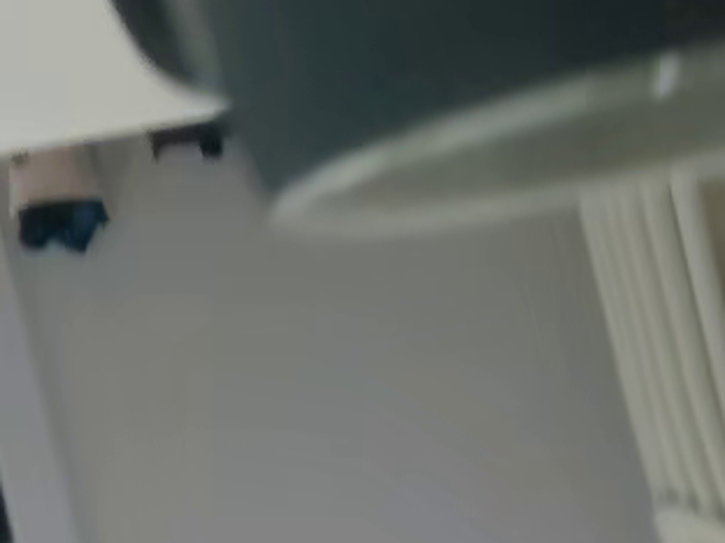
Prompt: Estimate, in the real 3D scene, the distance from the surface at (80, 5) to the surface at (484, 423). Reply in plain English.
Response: Approximately 1.12 meters.

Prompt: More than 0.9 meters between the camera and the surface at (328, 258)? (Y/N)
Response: Y

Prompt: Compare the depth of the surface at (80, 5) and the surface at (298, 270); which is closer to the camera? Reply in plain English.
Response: Going with the surface at (80, 5).

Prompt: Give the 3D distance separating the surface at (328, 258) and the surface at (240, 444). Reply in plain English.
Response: Approximately 0.22 meters.

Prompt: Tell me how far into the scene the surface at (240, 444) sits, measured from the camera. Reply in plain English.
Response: 1.53 meters.

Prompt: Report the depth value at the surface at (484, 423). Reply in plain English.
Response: That's 1.48 meters.

